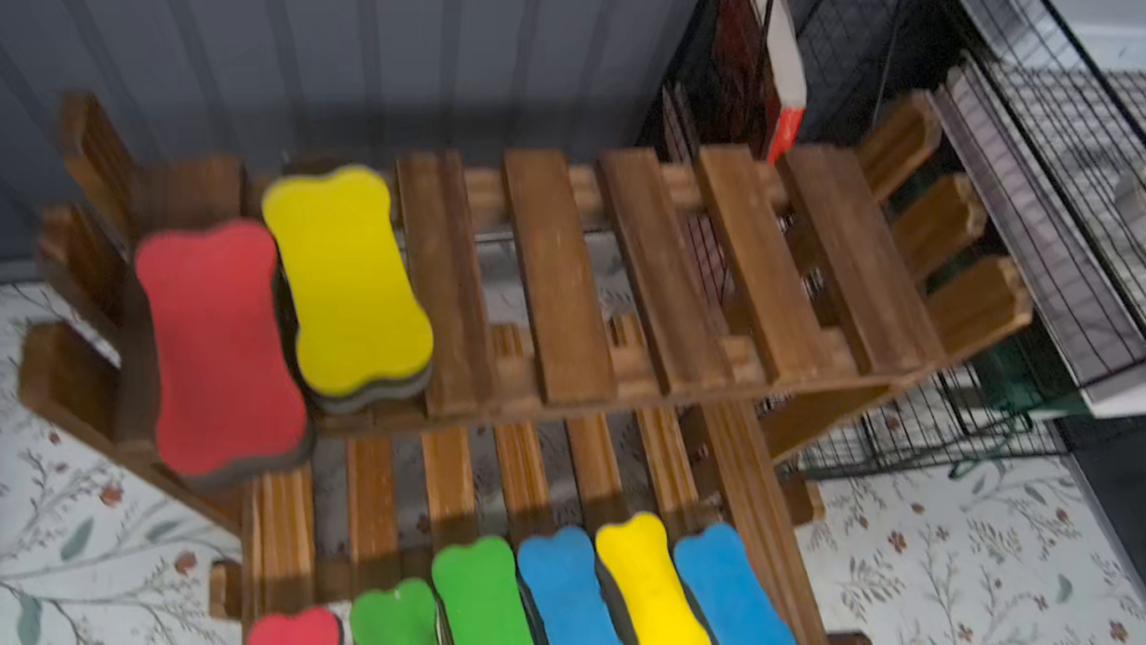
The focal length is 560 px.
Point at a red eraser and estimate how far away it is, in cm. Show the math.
Pixel: (216, 349)
Edges: (159, 359), (280, 338)
Size in the image = √((280 - 159)² + (359 - 338)²) = 123 px
True size ≈ 3.1 cm
Depth = focal length · true size / size in the image = 560 · 3.1 / 123 = 14.1 cm
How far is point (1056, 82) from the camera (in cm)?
38.0
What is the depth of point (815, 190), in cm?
23.3
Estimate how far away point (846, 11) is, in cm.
43.7
